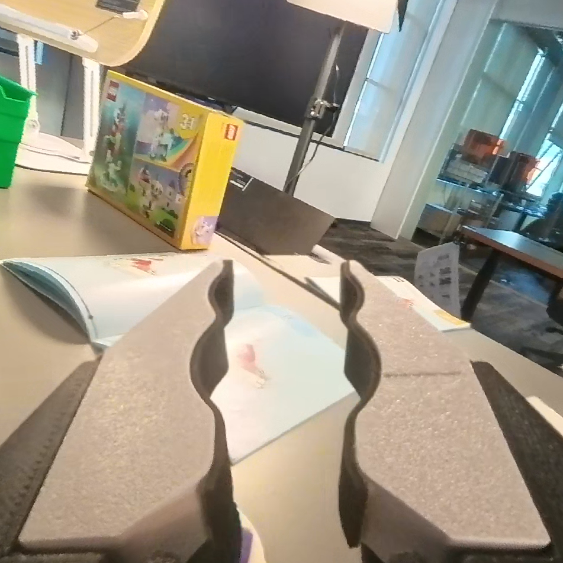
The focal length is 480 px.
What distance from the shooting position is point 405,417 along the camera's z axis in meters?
0.080

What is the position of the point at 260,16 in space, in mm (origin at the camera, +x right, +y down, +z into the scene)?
(-82, -1051, 1978)

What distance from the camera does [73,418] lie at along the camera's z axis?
0.081 metres

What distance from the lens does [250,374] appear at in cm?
31.5

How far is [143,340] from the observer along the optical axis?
0.329ft

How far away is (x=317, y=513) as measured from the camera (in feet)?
0.730

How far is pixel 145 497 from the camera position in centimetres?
6.7

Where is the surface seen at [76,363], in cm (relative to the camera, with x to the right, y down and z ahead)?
(-11.8, 4.9, 27.5)

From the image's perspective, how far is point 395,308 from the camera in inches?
4.34

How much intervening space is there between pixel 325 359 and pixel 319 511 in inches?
6.10

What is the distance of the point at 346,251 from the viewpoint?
14.305 feet

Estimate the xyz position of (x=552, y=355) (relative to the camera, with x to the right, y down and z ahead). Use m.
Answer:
(1.715, 0.480, 2.967)

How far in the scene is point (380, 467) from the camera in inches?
2.81
